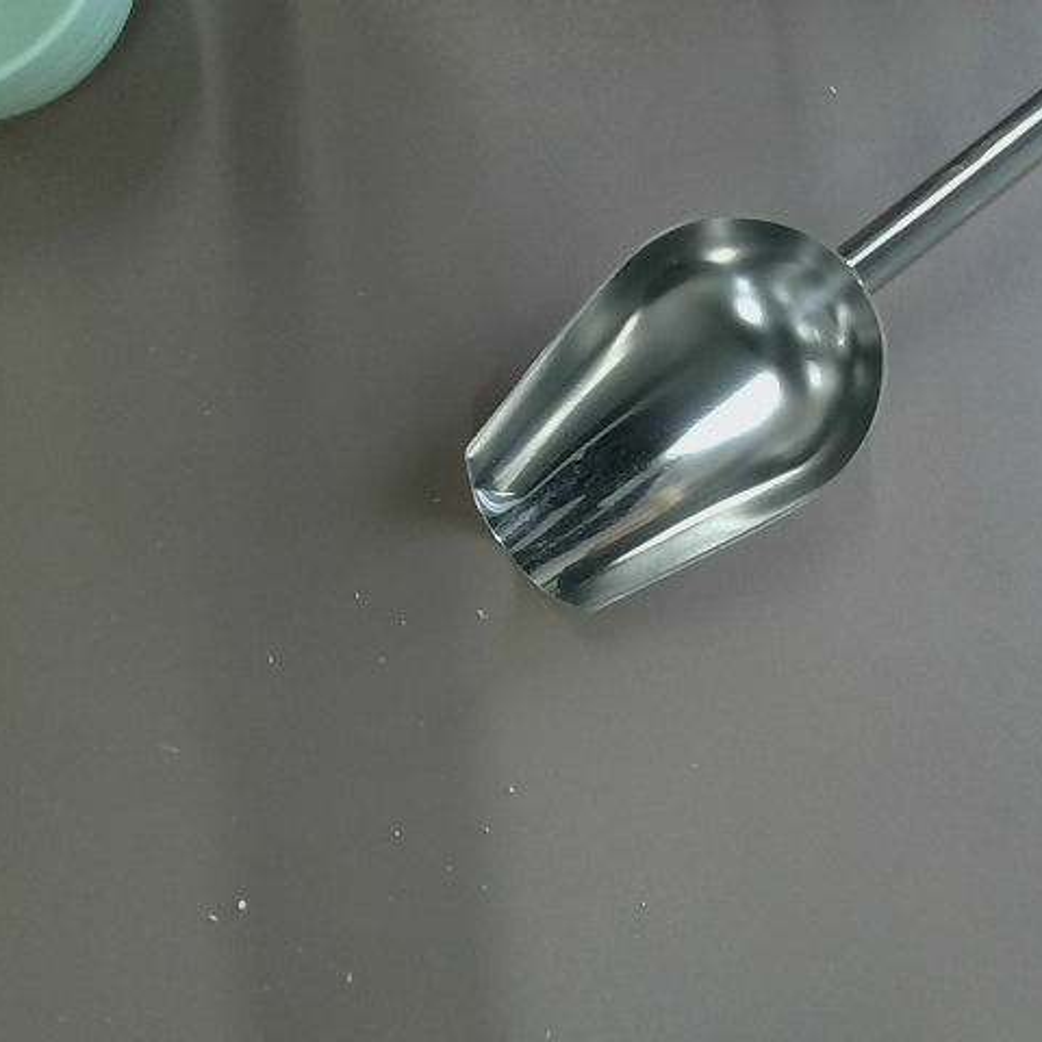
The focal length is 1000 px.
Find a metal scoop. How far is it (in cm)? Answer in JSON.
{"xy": [708, 389], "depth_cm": 32.8}
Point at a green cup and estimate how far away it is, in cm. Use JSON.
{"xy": [24, 55], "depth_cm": 29.6}
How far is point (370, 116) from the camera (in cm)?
35.5
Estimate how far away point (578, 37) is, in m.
0.357
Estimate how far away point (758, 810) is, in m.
0.353
